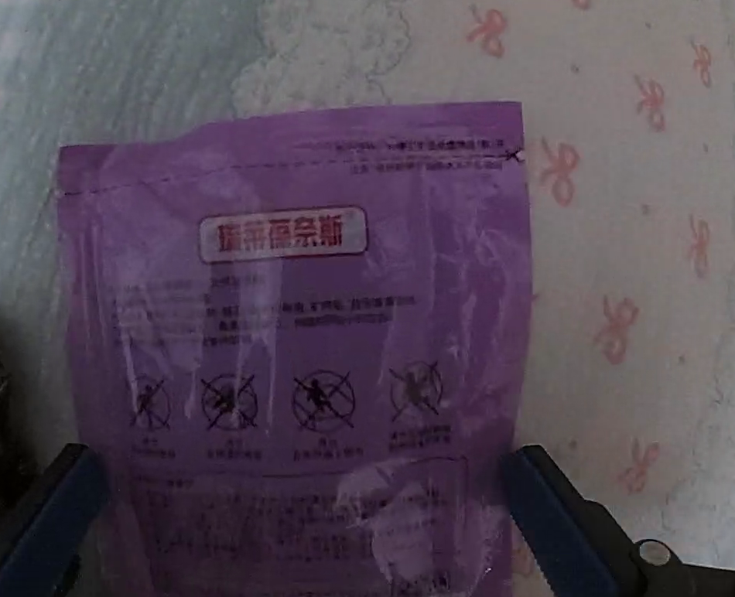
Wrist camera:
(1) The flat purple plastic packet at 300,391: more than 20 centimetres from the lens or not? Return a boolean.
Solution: false
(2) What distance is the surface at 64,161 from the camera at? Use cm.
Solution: 9.0
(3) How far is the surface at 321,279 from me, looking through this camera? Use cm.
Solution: 9.4
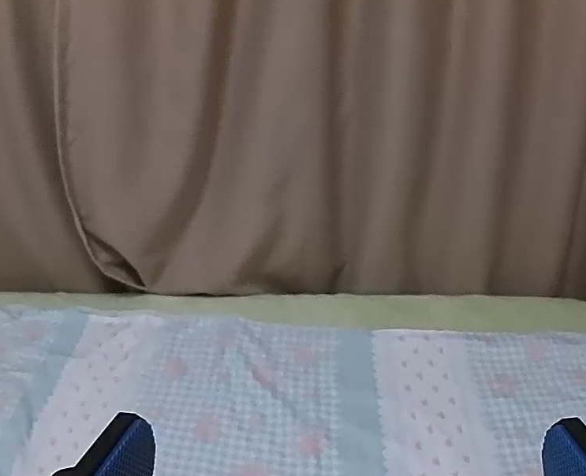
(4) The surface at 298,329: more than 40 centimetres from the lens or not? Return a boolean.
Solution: true
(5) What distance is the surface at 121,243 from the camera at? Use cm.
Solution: 95.4
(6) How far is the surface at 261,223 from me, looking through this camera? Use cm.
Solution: 96.4
